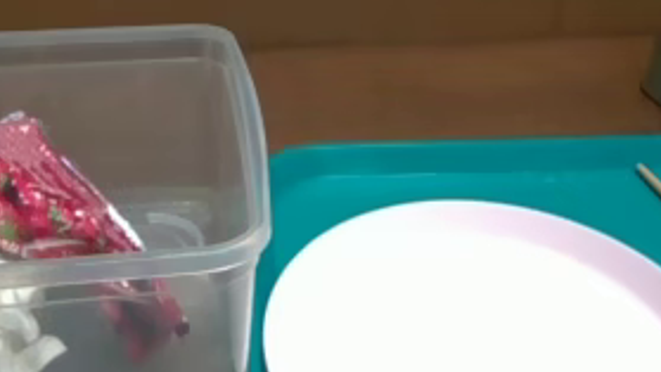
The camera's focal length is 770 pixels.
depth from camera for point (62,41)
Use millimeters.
354 millimeters
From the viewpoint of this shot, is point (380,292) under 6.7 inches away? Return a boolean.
false
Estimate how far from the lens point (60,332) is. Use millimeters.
230 millimeters
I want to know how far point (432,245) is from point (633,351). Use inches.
3.9 inches
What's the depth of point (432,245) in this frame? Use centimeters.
37.8 centimeters
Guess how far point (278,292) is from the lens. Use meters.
0.327 meters
